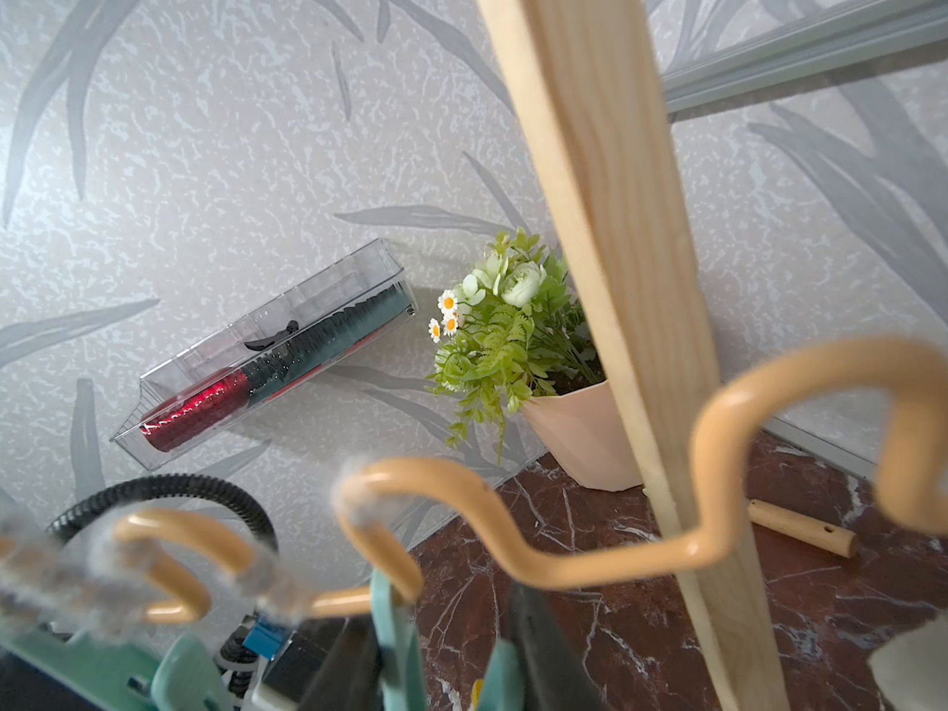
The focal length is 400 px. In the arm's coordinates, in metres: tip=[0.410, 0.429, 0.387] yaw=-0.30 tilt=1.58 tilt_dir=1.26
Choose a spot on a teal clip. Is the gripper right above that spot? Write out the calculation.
Teal clip: at (403, 682)
Going straight down, the gripper lands at: (450, 586)
Gap right in the picture ≈ -0.007 m
Gap up in the picture ≈ -0.020 m
Picture right, in the arm's axes = (cos(yaw), sin(yaw)) = (cos(-0.30), sin(-0.30)) = (0.955, -0.296)
Picture up, in the arm's axes = (-sin(yaw), cos(yaw)) = (0.296, 0.955)
Move = gap right × picture right + gap up × picture up = -0.007 × (0.955, -0.296) + (-0.020) × (0.296, 0.955) = (-0.013, -0.017) m
Target = tip + move = (0.410, 0.429) + (-0.013, -0.017) = (0.397, 0.412) m
Distance to move = √((-0.013)² + (-0.017)²) = 0.021 m
Lined up (within 0.02 m)? 0.021 ≥ 0.02, so no
